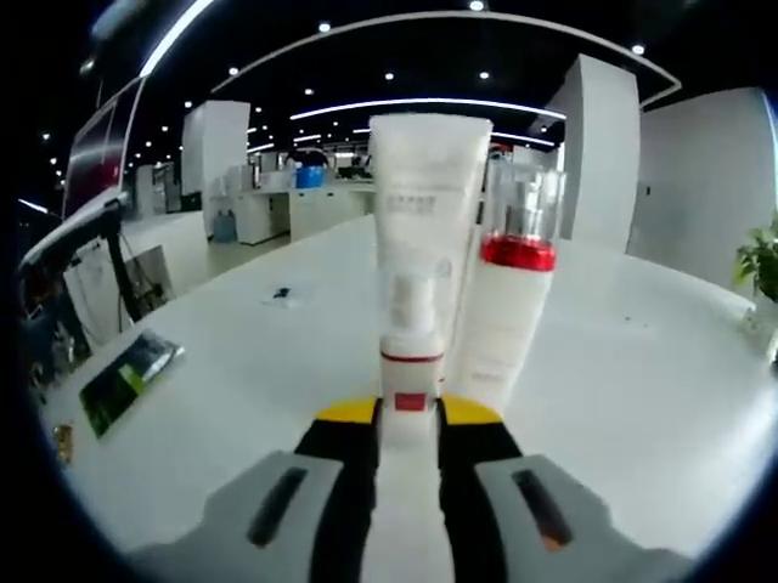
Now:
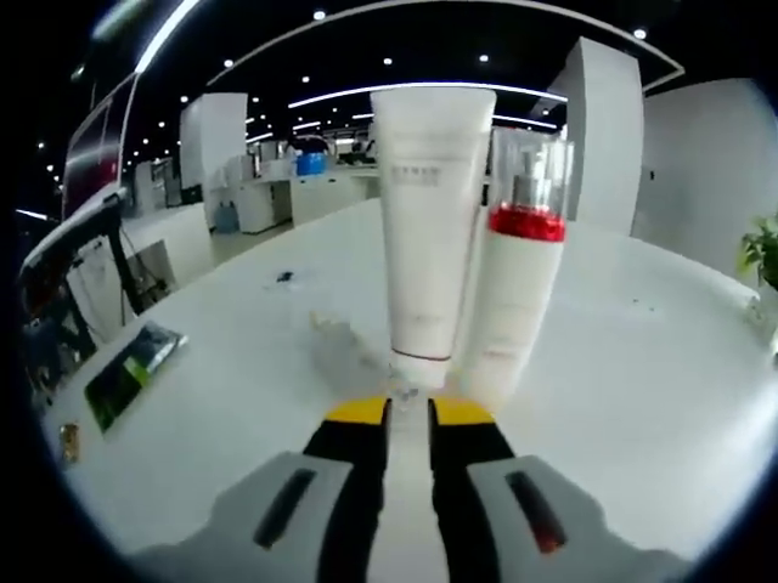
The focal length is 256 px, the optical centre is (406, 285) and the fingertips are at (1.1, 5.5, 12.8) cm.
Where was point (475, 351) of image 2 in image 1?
[464, 372]
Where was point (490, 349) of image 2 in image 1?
[478, 371]
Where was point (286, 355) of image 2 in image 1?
[281, 369]
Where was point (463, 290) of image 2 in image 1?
[454, 315]
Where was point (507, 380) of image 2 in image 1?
[496, 399]
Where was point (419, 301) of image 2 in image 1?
[412, 324]
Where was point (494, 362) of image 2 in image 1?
[481, 383]
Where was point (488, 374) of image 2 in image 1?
[476, 394]
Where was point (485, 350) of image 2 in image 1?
[474, 372]
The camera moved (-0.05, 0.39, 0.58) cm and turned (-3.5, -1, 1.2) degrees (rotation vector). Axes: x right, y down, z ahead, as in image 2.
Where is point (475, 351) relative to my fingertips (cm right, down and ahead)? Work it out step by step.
In image 1: (464, 372)
Lens distortion: small
Corrected for the turn = (464, 372) rotated by (3.5, 1, -1.2) degrees = (469, 354)
Disparity in x = 469 - 475 = -6 px, too small to triangulate
Estimated depth ~ 13.9 cm
Right of the camera ~ 4.0 cm
Down from the camera ~ 3.8 cm
From the fingertips = (right, down, depth) - fingertips = (4.0, 3.8, 13.9) - (1.1, 5.5, 12.8) = (2.9, -1.7, 1.1) cm
Between the fingers? maybe
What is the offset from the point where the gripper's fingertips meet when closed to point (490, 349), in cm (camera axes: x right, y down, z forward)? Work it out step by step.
In image 1: (478, 371)
Lens distortion: small
Corrected for the turn = (478, 371) rotated by (3.5, 1, -1.2) degrees = (483, 353)
Disparity in x = 483 - 490 = -7 px, too small to triangulate
Estimated depth ~ 13.3 cm
Right of the camera ~ 4.7 cm
Down from the camera ~ 3.5 cm
From the fingertips = (right, down, depth) - fingertips = (4.7, 3.5, 13.3) - (1.1, 5.5, 12.8) = (3.6, -2.0, 0.5) cm
Between the fingers? no
